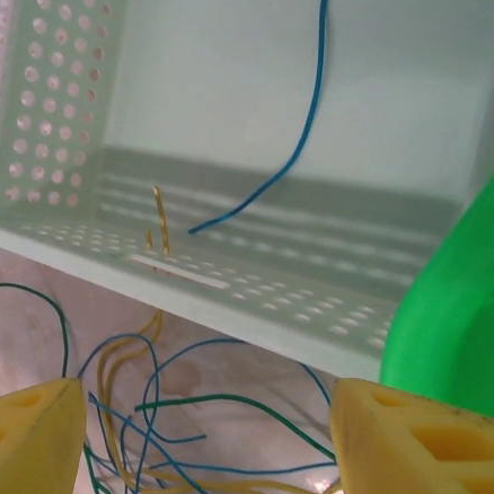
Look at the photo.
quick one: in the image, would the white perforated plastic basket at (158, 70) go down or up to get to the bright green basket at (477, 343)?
down

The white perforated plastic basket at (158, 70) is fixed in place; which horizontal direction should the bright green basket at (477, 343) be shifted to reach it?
left

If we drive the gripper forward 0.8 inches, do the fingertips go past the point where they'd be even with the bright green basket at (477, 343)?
no

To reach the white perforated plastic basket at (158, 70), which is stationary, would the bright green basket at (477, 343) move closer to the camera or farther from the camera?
farther

